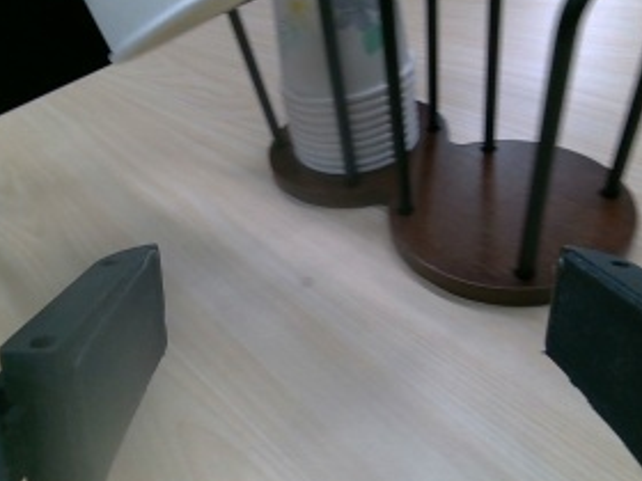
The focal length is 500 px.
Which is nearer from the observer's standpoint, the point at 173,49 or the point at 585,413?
the point at 585,413

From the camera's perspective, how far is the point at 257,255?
253 mm

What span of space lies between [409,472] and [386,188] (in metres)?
0.14

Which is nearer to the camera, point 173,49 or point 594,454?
point 594,454

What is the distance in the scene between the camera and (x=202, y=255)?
0.26m

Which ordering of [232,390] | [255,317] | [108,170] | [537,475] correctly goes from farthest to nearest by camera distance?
[108,170] > [255,317] > [232,390] > [537,475]

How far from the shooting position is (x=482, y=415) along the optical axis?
0.560 ft

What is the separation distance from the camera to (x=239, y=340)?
8.41 inches

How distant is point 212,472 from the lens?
17.1 centimetres

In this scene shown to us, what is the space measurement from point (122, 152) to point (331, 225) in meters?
0.19

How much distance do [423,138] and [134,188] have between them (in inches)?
7.31

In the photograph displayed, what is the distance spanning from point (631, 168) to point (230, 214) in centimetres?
21.1

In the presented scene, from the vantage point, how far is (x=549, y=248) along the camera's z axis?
20.6 centimetres

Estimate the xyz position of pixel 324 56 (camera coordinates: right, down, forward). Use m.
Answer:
(0.001, -0.085, 0.230)

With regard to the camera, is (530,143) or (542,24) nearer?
(530,143)

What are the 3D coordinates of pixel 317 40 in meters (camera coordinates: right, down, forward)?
(-0.002, -0.091, 0.226)

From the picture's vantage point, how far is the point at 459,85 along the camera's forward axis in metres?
0.35

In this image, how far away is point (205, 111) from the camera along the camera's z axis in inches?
15.30

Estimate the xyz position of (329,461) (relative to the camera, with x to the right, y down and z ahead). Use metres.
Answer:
(0.003, 0.075, 0.168)

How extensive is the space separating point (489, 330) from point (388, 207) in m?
0.08

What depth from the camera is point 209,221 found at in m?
0.28

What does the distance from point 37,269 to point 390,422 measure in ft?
0.71

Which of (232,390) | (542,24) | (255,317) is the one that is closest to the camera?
(232,390)
